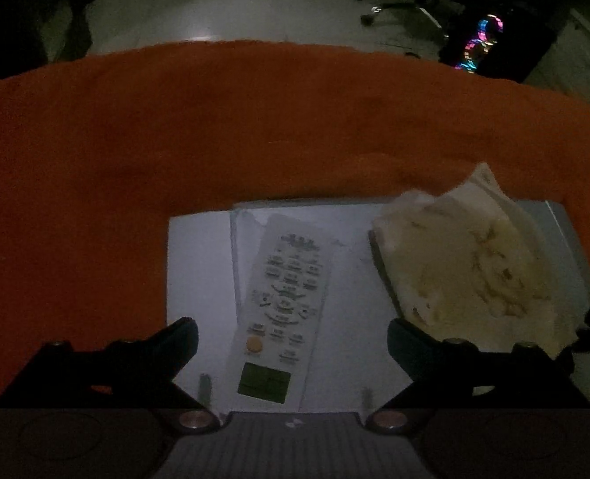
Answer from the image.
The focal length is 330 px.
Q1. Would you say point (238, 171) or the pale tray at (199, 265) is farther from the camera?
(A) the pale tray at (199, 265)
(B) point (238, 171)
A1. B

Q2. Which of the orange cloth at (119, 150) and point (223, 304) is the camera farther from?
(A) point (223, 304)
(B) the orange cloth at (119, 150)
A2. B

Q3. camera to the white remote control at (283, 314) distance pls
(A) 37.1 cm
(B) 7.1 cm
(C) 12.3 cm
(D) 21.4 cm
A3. D

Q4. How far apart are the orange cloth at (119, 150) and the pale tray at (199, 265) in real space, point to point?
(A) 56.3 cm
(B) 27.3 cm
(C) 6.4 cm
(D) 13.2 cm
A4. D

